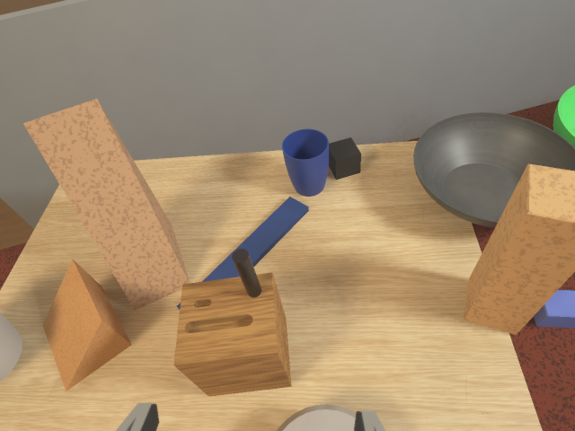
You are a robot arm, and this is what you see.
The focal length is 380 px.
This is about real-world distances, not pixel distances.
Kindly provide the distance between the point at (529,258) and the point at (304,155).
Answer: 24.9 cm.
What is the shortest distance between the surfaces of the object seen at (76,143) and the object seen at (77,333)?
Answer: 1.6 cm.
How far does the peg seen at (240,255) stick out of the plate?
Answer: 4.6 cm.
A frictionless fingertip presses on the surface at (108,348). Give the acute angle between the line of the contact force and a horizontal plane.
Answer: 0°.
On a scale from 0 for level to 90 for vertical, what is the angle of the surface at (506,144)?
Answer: 46°.
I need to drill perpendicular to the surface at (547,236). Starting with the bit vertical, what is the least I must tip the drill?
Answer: 90°.
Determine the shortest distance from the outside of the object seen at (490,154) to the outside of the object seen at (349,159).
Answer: 5.6 cm.
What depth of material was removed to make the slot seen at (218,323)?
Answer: 0.8 cm.
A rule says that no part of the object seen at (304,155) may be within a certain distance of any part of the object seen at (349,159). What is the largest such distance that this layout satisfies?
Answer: 0.8 cm.
